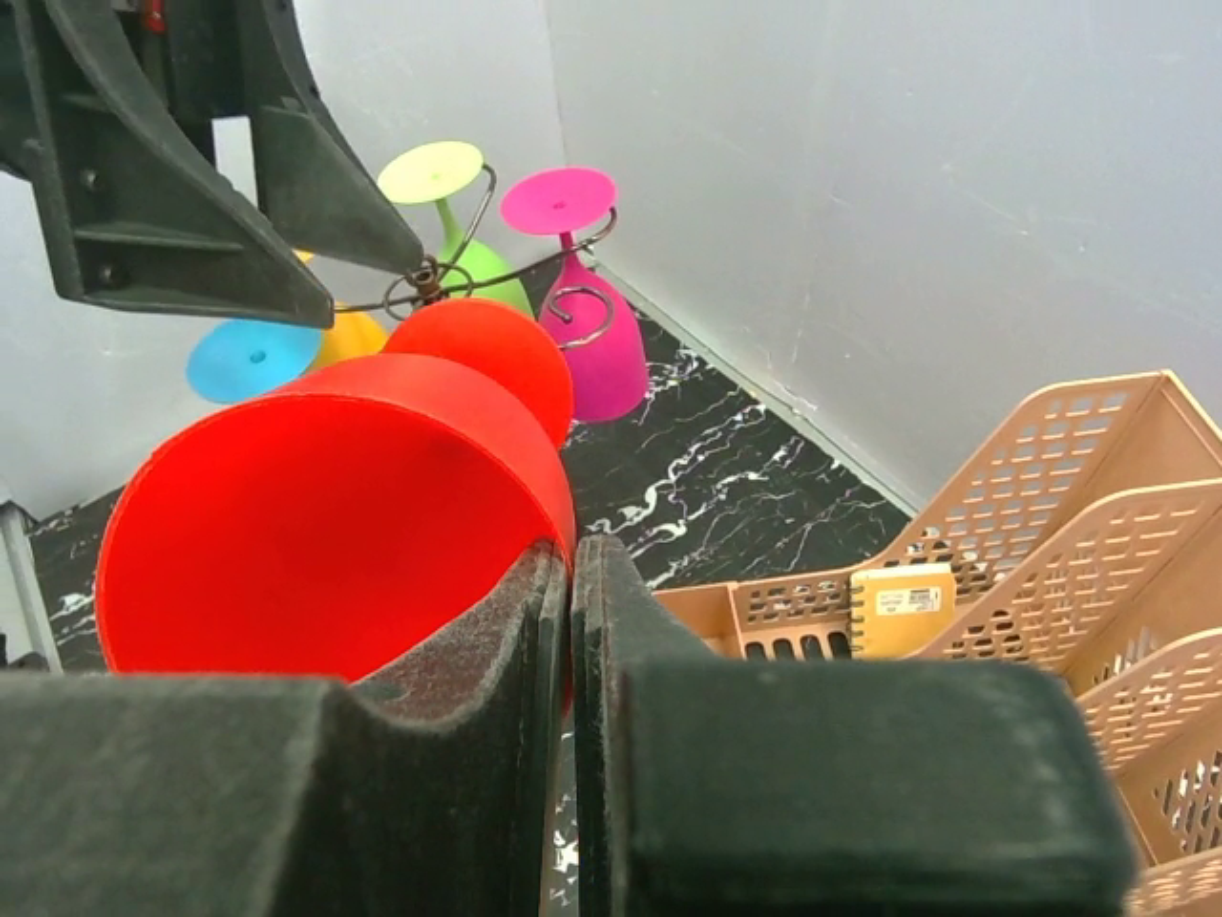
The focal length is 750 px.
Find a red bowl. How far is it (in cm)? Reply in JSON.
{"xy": [316, 526], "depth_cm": 16.6}
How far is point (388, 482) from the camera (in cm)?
17.0
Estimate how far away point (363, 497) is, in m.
0.169
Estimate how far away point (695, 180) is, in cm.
78.1
